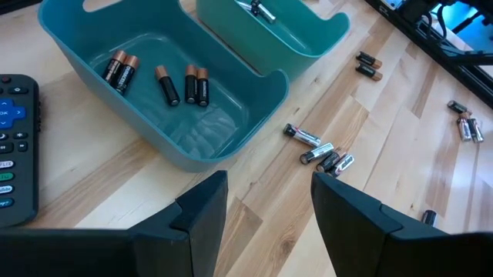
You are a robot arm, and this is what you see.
the silver-and-black battery at (432, 215) relative offset (hand frame): 24 cm right, then 16 cm down, then 19 cm forward
tool tip to the teal bin at (197, 134) along axis: 17 cm
the silvery-grey battery at (319, 153) depth: 32 cm
left or right the teal bin at (197, 134): left
side shift to align with the silvery-grey battery at (319, 153): 8 cm right
